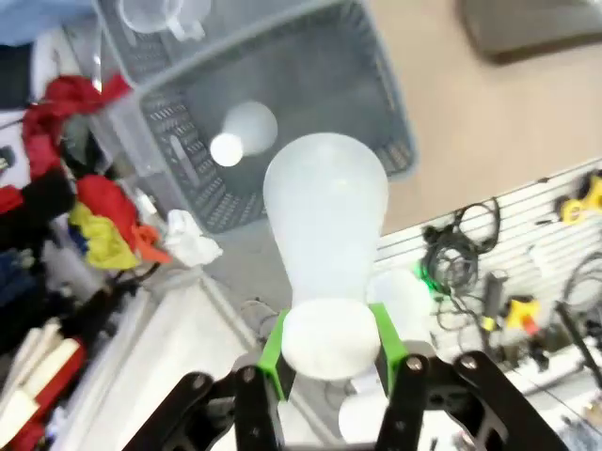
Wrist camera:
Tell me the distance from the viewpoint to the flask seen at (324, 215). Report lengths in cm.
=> 16.6 cm.
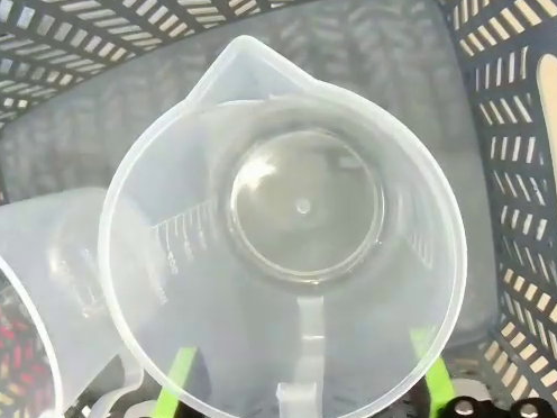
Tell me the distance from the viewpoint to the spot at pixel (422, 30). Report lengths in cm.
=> 18.7 cm.
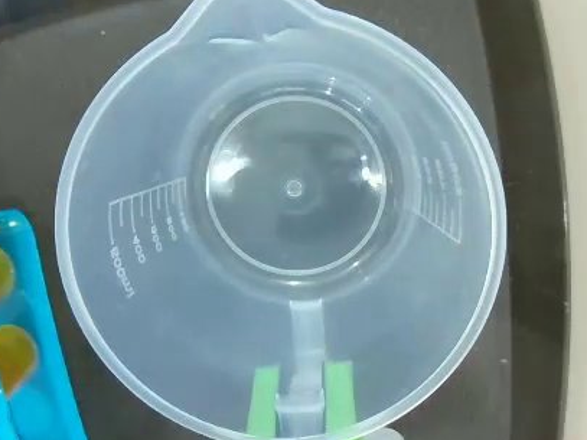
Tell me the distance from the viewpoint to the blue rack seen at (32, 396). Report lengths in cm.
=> 19.9 cm.
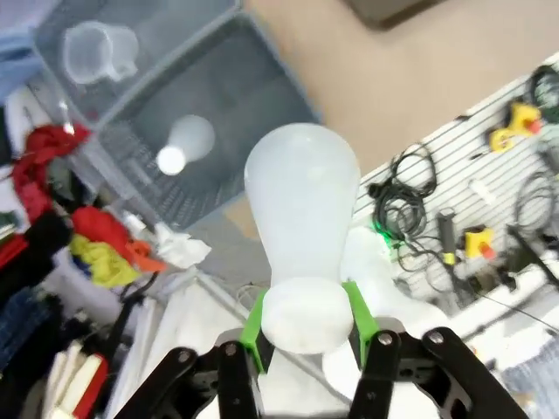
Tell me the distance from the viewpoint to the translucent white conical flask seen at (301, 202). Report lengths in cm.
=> 16.4 cm.
